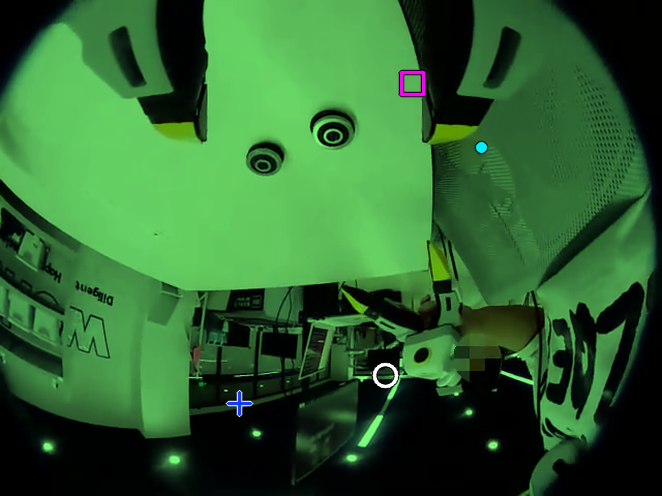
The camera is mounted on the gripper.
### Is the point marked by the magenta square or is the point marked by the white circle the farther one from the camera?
The point marked by the white circle

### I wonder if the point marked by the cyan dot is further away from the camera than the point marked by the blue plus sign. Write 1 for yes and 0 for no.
0

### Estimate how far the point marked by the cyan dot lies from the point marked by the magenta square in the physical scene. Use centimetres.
9.6 cm

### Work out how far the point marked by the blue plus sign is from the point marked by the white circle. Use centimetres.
312.1 cm

